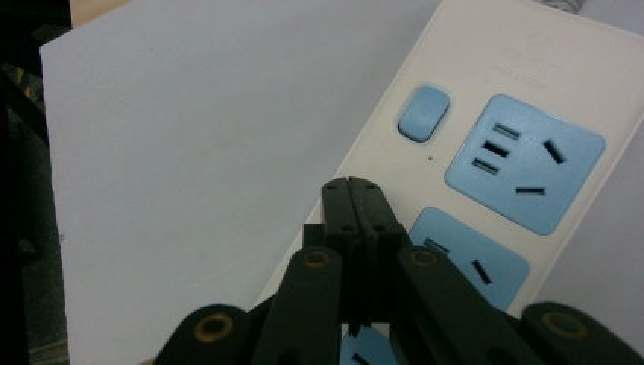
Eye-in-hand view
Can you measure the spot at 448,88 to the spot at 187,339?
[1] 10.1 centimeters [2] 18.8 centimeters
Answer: [1]
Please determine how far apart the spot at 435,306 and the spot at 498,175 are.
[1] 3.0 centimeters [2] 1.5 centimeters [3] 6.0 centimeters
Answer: [3]
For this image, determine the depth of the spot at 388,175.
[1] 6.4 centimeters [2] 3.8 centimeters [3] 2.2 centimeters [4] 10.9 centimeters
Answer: [4]
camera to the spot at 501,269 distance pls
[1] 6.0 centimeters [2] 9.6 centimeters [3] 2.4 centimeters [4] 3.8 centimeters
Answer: [2]
